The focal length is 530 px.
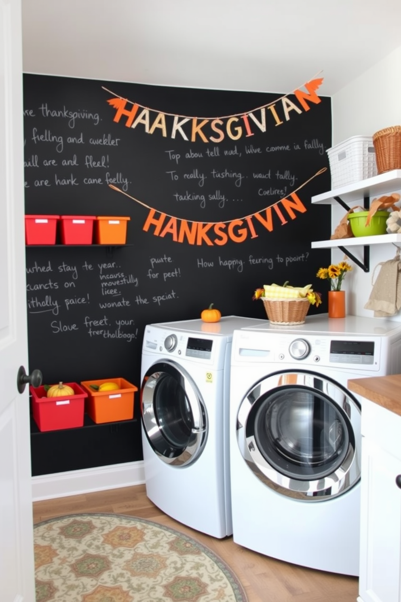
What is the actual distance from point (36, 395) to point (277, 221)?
5.77 ft

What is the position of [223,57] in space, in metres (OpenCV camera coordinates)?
(0.12, -1.25, 2.74)

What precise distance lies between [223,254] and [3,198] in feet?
6.58

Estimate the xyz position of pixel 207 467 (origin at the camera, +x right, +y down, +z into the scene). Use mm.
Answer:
(32, 789, 2535)

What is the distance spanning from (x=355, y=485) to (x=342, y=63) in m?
2.13

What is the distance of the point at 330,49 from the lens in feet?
8.70

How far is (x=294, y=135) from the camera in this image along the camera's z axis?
334 cm

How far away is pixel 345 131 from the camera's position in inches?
127

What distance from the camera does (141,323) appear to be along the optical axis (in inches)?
125

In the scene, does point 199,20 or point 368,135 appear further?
point 368,135

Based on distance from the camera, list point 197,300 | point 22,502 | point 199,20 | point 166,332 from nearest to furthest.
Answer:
point 22,502 → point 199,20 → point 166,332 → point 197,300

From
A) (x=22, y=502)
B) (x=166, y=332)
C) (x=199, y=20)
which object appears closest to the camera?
(x=22, y=502)

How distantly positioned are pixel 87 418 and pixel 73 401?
276 mm

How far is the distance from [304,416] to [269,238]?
1376mm

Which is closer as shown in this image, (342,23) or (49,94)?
(342,23)

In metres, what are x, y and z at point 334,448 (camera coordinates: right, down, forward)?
(0.56, 0.62, 2.22)

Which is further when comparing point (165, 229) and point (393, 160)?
point (165, 229)

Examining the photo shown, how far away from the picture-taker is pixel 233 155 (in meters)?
3.26

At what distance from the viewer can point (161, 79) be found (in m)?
3.04

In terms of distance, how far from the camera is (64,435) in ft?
10.2

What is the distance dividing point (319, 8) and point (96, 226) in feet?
5.03

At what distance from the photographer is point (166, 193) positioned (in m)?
3.18

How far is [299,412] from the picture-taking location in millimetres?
2307
